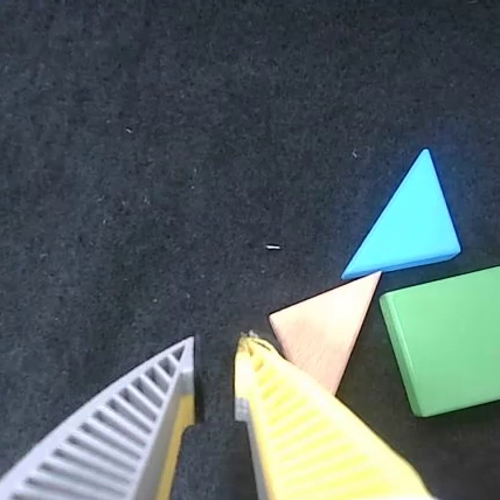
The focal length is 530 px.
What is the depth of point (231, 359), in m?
0.15
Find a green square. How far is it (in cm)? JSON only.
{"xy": [462, 339], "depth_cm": 14.2}
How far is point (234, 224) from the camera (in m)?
0.16
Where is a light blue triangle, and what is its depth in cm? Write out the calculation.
Pixel: (407, 226)
Edge pixels: (382, 212), (451, 257)
Apparent size = √((451 − 382)² + (257 − 212)²) = 82 px
Actual size ≈ 2.3 cm
Distance = focal length × actual size / apparent size = 530 × 2.3 / 82 = 14.9 cm
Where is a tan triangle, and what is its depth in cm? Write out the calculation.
Pixel: (325, 333)
Edge pixels: (289, 307), (357, 334)
Apparent size = √((357 − 289)² + (334 − 307)²) = 73 px
Actual size ≈ 2.0 cm
Distance = focal length × actual size / apparent size = 530 × 2.0 / 73 = 14.5 cm
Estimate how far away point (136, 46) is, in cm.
17.4
